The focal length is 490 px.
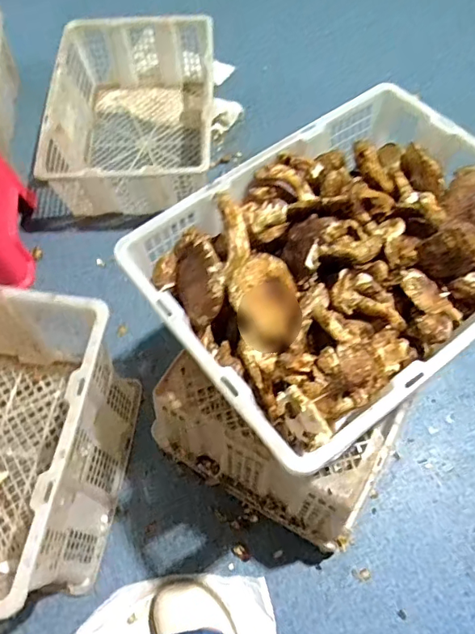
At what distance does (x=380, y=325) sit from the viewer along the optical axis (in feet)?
1.906

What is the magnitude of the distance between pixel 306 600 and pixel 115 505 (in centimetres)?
33.7

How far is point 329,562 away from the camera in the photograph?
77.2cm

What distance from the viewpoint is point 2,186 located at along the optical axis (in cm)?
99.9

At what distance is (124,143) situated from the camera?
4.016 feet

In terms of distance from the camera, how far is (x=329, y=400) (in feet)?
1.768

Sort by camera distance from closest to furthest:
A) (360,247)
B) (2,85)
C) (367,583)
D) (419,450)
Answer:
(360,247)
(367,583)
(419,450)
(2,85)

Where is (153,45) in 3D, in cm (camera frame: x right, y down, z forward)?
(-21.2, -68.6, 125.0)

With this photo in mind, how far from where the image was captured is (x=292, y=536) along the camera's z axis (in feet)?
2.600

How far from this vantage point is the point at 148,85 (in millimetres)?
1323

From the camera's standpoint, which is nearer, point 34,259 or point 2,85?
point 34,259

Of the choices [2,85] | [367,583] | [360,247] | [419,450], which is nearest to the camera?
[360,247]

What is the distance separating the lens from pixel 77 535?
73.6 cm

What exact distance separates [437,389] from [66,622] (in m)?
0.724

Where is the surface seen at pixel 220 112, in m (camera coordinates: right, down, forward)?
(-0.042, -0.514, 1.244)

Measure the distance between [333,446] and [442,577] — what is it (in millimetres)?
452

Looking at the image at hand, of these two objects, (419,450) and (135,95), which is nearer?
(419,450)

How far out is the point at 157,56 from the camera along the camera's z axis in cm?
126.9

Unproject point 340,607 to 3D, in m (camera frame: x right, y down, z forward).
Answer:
(0.155, 0.436, 0.742)

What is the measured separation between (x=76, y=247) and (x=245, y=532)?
688mm

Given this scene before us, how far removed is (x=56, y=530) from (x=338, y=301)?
1.498 feet

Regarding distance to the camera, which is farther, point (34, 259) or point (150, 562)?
point (34, 259)

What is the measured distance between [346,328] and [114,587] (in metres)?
0.555
